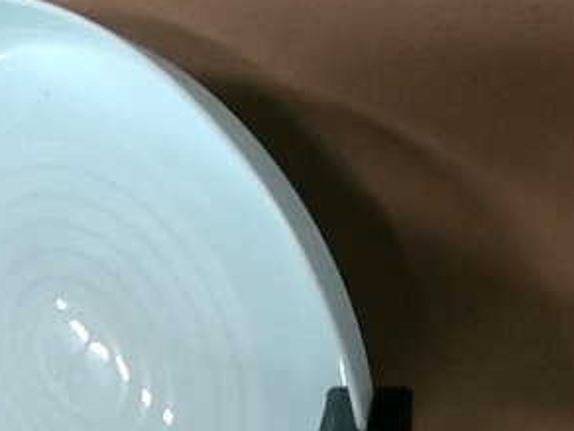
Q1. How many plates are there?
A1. There is one plate in view.

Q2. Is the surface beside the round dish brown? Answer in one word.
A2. Yes

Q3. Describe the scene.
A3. A shiny, pale plate with faint circular ridges fills the left side of the photo, resting on a plain brown surface. It casts a dark shadow to its right, and small bright reflections show near its middle. Dark gripper tips are at the bottom edge, on either side of the rim.

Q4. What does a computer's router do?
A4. Forwards data between networks

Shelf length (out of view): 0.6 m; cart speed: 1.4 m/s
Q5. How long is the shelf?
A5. The shelf is 0.6 m long.

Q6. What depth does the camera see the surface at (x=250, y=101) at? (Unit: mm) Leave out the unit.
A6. 198

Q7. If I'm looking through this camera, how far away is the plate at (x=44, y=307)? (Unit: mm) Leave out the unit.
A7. 216

